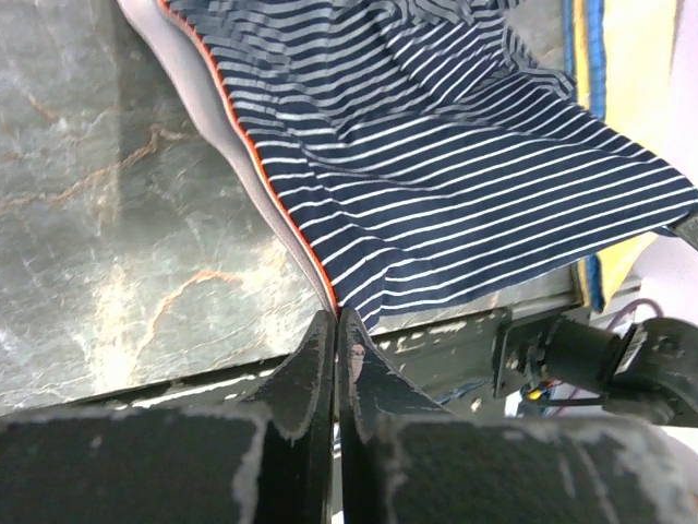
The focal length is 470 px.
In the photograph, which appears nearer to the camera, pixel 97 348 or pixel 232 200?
pixel 97 348

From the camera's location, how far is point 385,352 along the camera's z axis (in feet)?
1.049

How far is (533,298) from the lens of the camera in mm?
462

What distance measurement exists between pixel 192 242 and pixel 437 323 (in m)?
0.209

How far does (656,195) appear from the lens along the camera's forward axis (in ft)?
0.741

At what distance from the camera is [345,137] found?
22.7 centimetres

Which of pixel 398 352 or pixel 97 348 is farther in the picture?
pixel 398 352

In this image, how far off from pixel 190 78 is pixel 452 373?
298mm

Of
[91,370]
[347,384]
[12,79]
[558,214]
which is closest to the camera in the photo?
[347,384]

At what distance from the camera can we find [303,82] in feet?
0.744

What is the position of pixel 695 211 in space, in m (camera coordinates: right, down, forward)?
(0.171, -0.025, 0.232)

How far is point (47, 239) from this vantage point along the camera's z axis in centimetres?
17.3

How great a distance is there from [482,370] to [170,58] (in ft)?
1.139

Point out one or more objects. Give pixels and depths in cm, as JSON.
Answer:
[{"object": "orange edging", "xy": [292, 222], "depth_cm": 15.9}]

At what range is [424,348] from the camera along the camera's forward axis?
352mm

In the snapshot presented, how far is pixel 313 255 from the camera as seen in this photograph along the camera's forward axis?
15.3cm

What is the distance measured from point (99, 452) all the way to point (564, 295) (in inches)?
21.22

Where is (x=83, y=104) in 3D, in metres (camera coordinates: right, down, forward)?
(-0.099, -0.059, 0.173)
